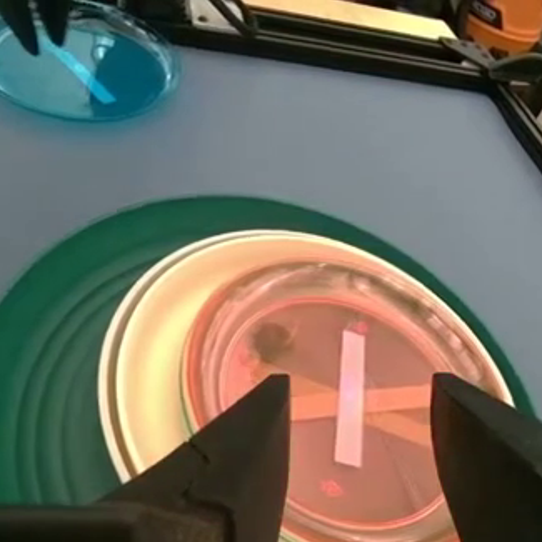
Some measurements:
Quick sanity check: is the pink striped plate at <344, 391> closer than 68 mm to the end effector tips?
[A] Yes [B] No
[B] No
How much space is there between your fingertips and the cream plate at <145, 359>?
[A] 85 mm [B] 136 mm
[B] 136 mm
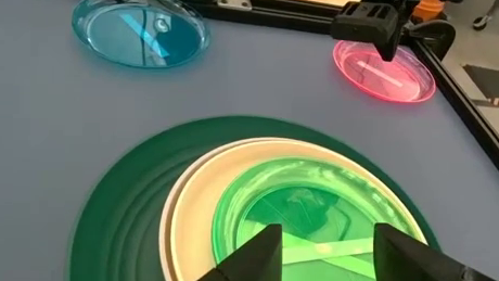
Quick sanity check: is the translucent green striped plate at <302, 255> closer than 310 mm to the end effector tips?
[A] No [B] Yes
[B] Yes
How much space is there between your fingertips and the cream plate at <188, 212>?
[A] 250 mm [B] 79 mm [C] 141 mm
[C] 141 mm
